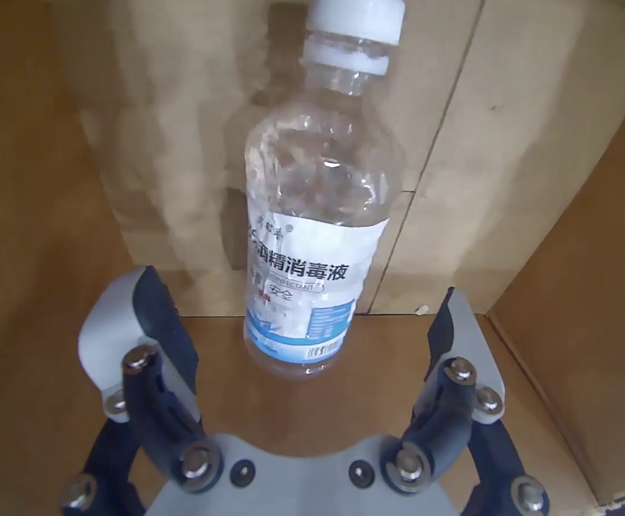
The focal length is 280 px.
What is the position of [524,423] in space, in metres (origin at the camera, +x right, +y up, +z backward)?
(0.143, -0.111, -0.175)

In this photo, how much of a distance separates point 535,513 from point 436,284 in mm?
176

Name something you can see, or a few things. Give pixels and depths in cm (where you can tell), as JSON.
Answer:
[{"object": "box floor", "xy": [379, 384], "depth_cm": 18.8}, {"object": "clear bottle", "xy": [318, 210]}]

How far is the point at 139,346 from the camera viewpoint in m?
0.081

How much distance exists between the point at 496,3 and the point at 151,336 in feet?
0.622

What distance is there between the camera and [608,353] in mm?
151

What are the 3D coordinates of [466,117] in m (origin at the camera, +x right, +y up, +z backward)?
(0.079, 0.072, -0.145)

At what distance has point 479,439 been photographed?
0.075 m

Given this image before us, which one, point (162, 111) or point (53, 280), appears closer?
point (53, 280)

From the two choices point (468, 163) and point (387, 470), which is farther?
point (468, 163)

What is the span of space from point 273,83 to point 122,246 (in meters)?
0.127

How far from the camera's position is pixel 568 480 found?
0.148 metres

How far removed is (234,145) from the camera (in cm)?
14.1

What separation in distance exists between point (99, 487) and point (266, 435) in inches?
4.31

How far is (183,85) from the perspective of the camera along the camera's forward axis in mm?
123

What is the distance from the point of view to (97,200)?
0.459 ft

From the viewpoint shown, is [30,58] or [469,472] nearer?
[30,58]

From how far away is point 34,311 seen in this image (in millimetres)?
97
